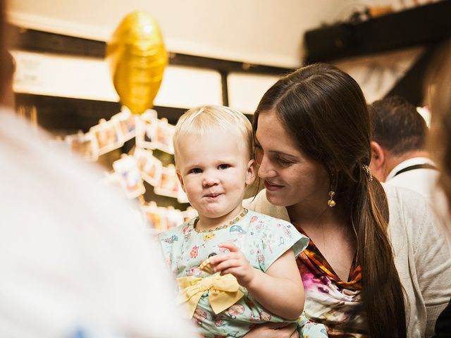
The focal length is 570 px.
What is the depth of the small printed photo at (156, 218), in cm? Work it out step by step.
Edges: (149, 202), (162, 231)
Physical span ≈ 31.8 cm
Span in the image = √((162 − 149)² + (231 − 202)²) = 32 px
Depth = focal length × physical span ÷ span in the image = 570 × 31.8 ÷ 32 = 566.4 cm
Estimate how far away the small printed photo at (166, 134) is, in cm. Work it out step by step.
Edges: (165, 119), (163, 151)
Physical span ≈ 33.8 cm
Span in the image = √((165 − 163)² + (151 − 119)²) = 32 px
Depth = focal length × physical span ÷ span in the image = 570 × 33.8 ÷ 32 = 602.1 cm
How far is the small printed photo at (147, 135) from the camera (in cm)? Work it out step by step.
Edges: (143, 116), (142, 148)
Physical span ≈ 32.4 cm
Span in the image = √((143 − 142)² + (148 − 116)²) = 32 px
Depth = focal length × physical span ÷ span in the image = 570 × 32.4 ÷ 32 = 577.1 cm
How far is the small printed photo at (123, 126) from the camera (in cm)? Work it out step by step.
Edges: (122, 108), (135, 135)
Physical span ≈ 29.7 cm
Span in the image = √((135 − 122)² + (135 − 108)²) = 30 px
Depth = focal length × physical span ÷ span in the image = 570 × 29.7 ÷ 30 = 564.3 cm
